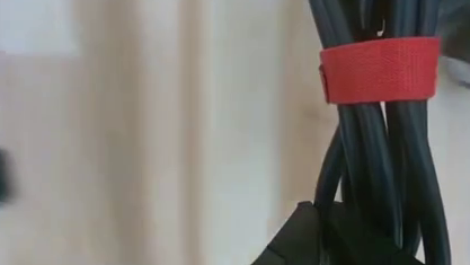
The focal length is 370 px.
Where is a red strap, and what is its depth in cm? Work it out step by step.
Position in the image: (379, 70)
Edges: (321, 73), (436, 67)
Apparent size = sqrt((436 - 321)**2 + (73 - 67)**2) = 115 px
True size ~ 2.7 cm
Depth = focal length * true size / apparent size = 370 * 2.7 / 115 = 8.7 cm
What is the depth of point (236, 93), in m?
0.162
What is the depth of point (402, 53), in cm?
8.2
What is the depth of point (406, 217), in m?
0.097
